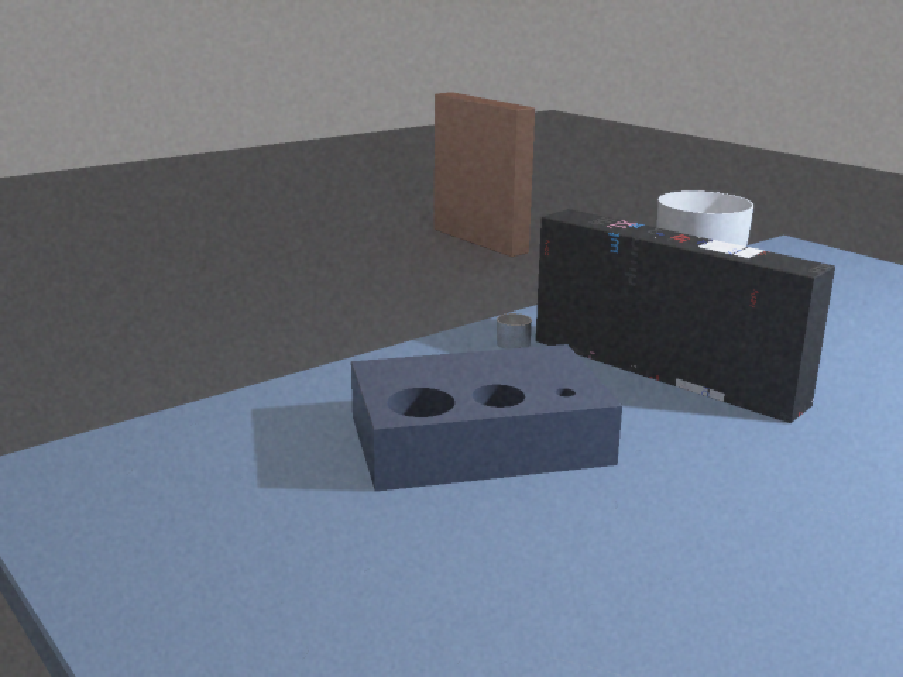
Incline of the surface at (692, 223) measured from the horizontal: 88 deg
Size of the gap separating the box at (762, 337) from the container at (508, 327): 0.005 m
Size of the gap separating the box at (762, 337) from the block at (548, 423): 0.078 m
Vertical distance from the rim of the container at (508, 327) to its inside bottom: 0.017 m
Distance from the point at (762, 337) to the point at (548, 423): 0.196 m
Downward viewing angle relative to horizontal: 22 deg
